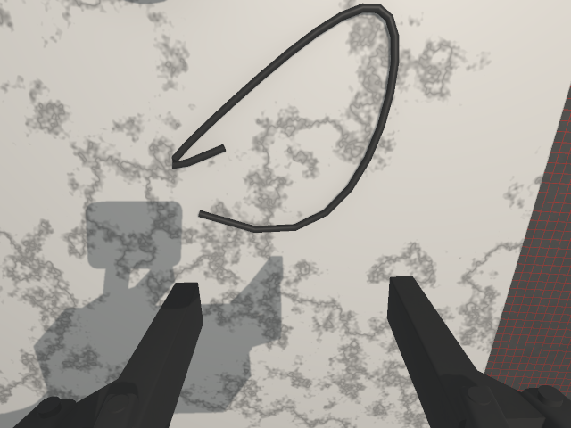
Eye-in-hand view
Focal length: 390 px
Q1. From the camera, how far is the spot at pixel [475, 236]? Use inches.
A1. 11.5 inches

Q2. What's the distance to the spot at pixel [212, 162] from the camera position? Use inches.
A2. 10.7 inches

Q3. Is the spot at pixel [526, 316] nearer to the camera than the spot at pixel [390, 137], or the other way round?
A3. The spot at pixel [390, 137]

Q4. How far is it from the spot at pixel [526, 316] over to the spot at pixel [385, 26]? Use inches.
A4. 50.0 inches

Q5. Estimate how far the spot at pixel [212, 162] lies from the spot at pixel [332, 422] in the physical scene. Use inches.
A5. 10.2 inches

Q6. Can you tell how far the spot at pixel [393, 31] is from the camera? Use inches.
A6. 9.4 inches

